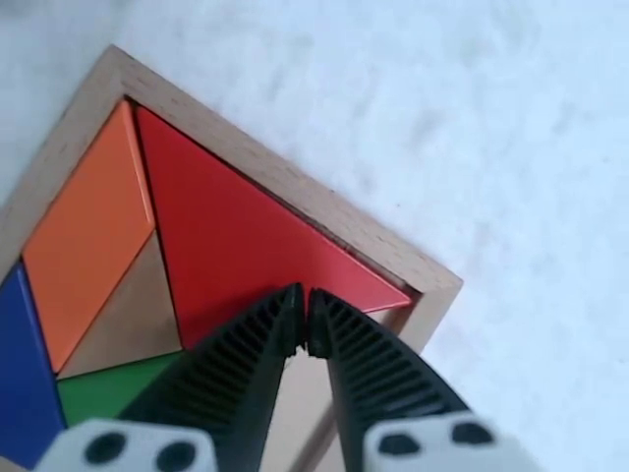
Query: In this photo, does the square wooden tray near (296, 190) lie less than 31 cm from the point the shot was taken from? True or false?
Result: true
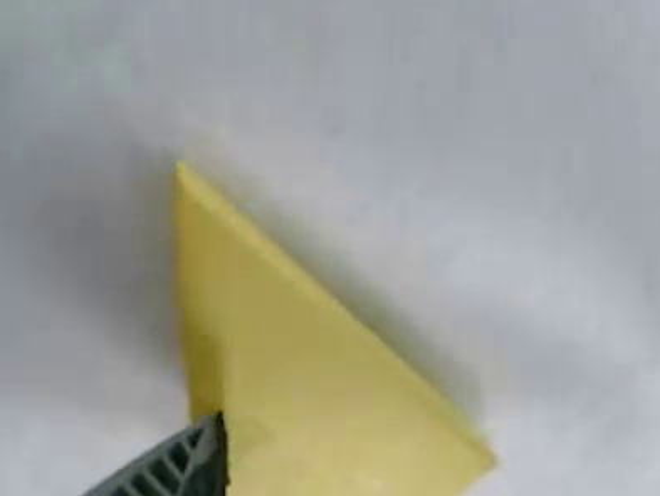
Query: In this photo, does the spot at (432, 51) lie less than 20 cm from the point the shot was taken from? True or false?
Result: true
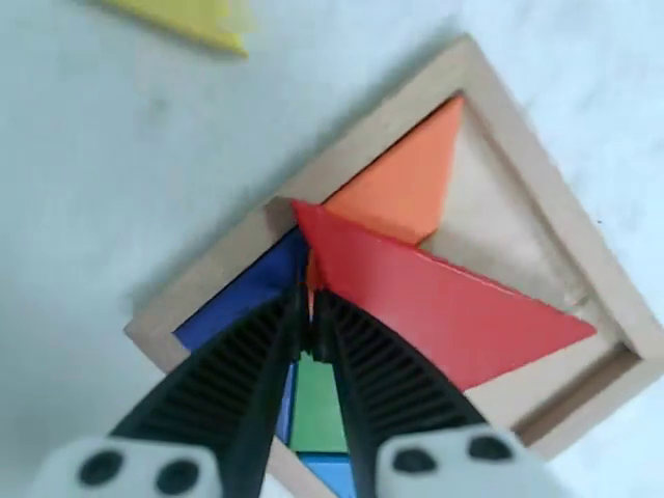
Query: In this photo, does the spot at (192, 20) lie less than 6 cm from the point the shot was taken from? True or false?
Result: false
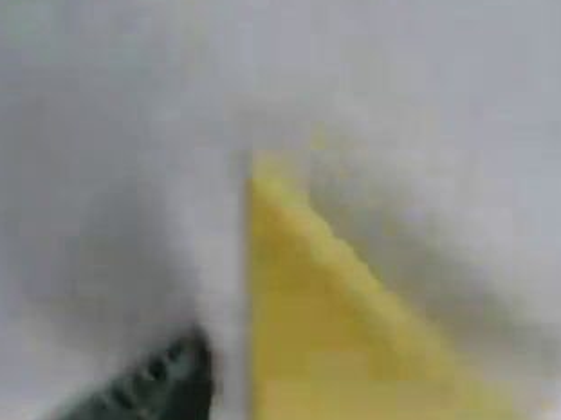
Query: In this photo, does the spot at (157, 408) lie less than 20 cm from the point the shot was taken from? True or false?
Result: true
